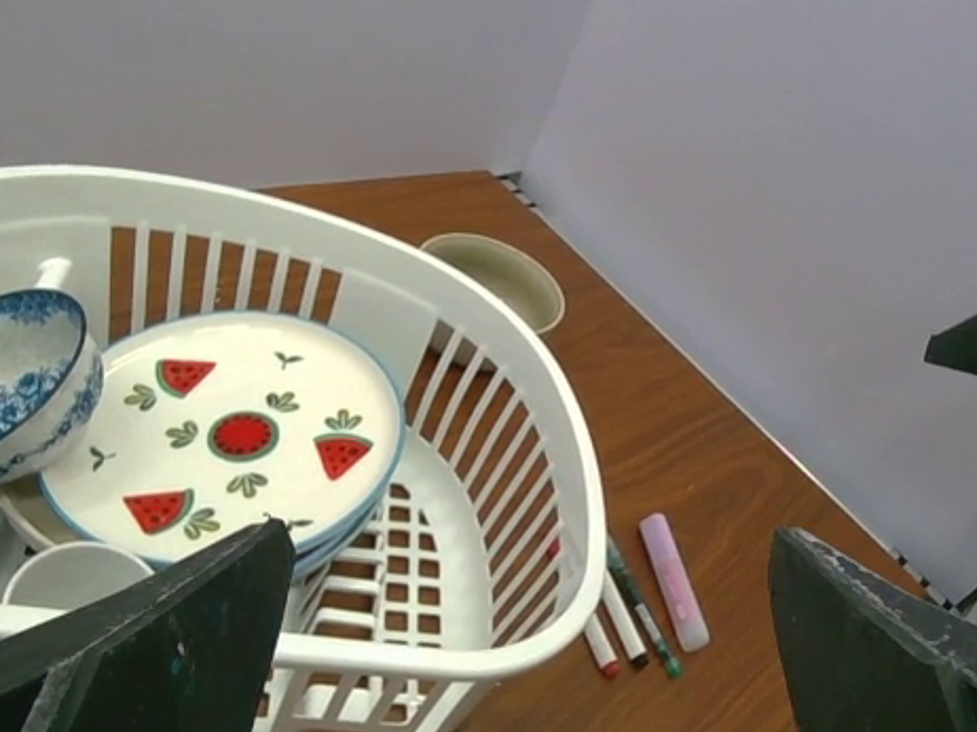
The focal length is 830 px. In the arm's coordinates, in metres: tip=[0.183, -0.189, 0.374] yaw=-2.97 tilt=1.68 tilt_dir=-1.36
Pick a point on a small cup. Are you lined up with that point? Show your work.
Small cup: pixel (77, 574)
Going straight down, the gripper lands: below the picture
Gap right in the picture ≈ -0.135 m
Gap up in the picture ≈ 0.147 m
Picture right, in the arm's axes = (cos(yaw), sin(yaw)) = (cos(-2.97), sin(-2.97)) = (-0.985, -0.171)
Picture up, in the arm's axes = (-sin(yaw), cos(yaw)) = (0.171, -0.985)
Move = gap right × picture right + gap up × picture up = -0.135 × (-0.985, -0.171) + 0.147 × (0.171, -0.985) = (0.158, -0.122) m
Goal = tip + move = (0.183, -0.189) + (0.158, -0.122) = (0.341, -0.311) m
Distance to move = √(0.158² + (-0.122)²) = 0.200 m
Lined up (within 0.02 m)? 0.200 ≥ 0.02, so no
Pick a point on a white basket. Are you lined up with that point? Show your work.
White basket: pixel (447, 599)
Going straight down, the gripper lands: below the picture
Gap right in the picture ≈ 0.063 m
Gap up in the picture ≈ 0.243 m
Picture right, in the arm's axes = (cos(yaw), sin(yaw)) = (cos(-2.97), sin(-2.97)) = (-0.985, -0.171)
Picture up, in the arm's axes = (-sin(yaw), cos(yaw)) = (0.171, -0.985)
Move = gap right × picture right + gap up × picture up = 0.063 × (-0.985, -0.171) + 0.243 × (0.171, -0.985) = (-0.021, -0.250) m
Goal = tip + move = (0.183, -0.189) + (-0.021, -0.250) = (0.162, -0.439) m
Distance to move = √((-0.021)² + (-0.250)²) = 0.251 m
Lined up (within 0.02 m)? 0.251 ≥ 0.02, so no
